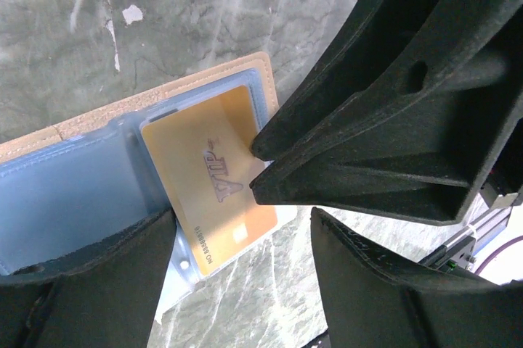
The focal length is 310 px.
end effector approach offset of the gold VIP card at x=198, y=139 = 20 mm.
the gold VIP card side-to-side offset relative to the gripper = 18 mm to the left.
